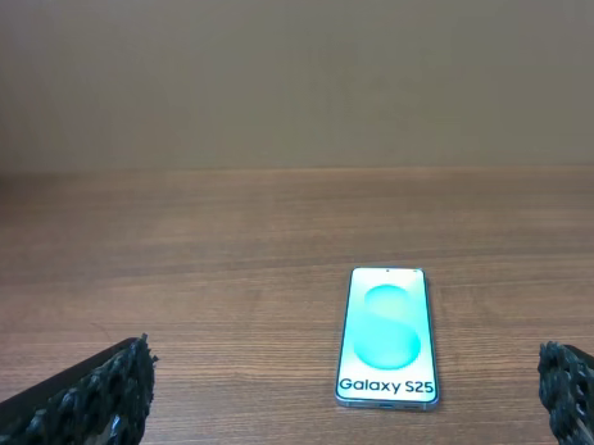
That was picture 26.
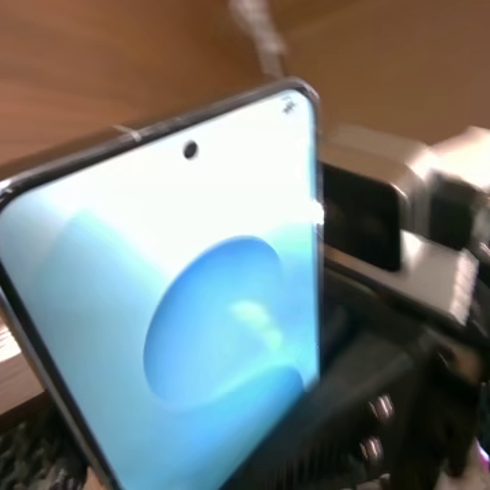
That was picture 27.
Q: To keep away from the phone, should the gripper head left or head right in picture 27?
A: right
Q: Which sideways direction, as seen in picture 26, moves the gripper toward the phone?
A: right
